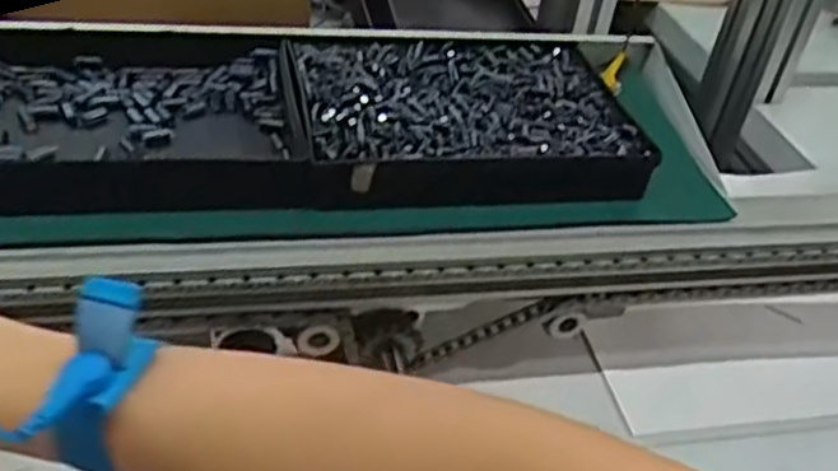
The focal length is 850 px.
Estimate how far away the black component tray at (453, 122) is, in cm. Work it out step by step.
Edges: (309, 146), (658, 148)
Real size ≈ 24.0 cm
Size in pixels = sqrt((658 - 309)^2 + (148 - 146)^2) = 349 px
Depth = focal length * real size / size in pixels = 850 * 24.0 / 349 = 58.5 cm
